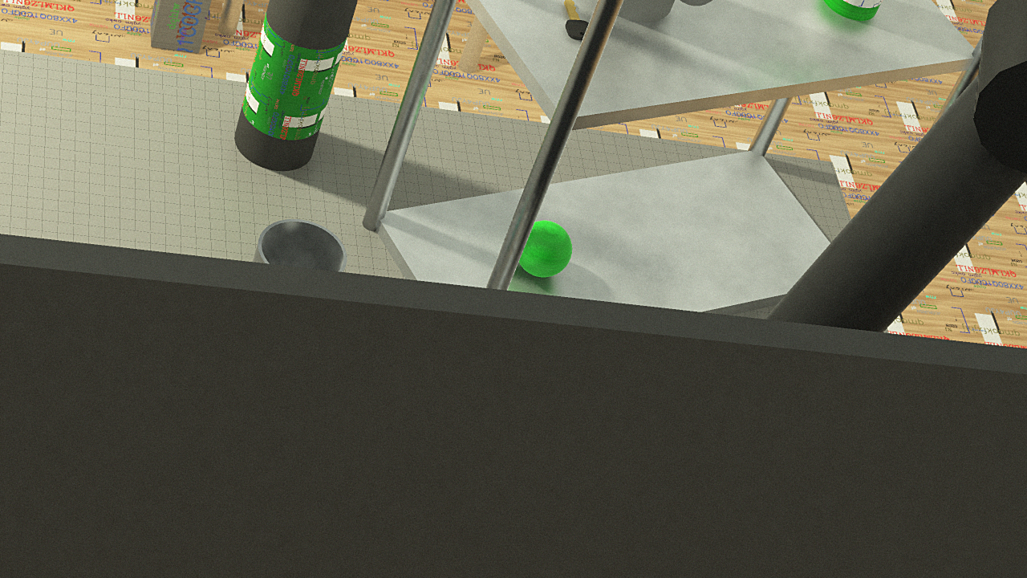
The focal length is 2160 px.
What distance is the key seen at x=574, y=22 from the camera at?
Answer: 1.80 m.
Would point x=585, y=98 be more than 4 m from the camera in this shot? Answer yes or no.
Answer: No.
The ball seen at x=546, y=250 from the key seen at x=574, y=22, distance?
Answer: 0.25 m.
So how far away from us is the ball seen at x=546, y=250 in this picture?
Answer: 1.97 m.
